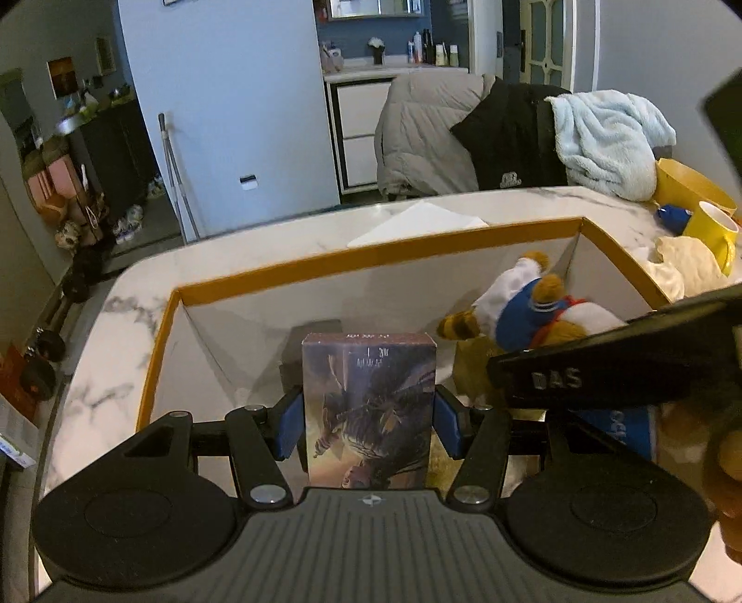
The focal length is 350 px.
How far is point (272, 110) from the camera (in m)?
1.16
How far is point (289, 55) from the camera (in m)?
1.00
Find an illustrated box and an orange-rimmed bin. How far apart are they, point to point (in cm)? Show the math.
Illustrated box: at (369, 408), depth ≈ 12.6 cm
Orange-rimmed bin: at (371, 257), depth ≈ 18.6 cm
Gap across the image ≈ 6.7 cm
Depth gap = 18.6 - 12.6 = 6.0 cm
Distance = sqrt(gap across the image^2 + depth gap^2) = sqrt(6.7^2 + 6.0^2) = 9.0 cm
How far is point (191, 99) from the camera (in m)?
1.05
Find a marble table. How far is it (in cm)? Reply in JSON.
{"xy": [93, 371], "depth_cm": 26.9}
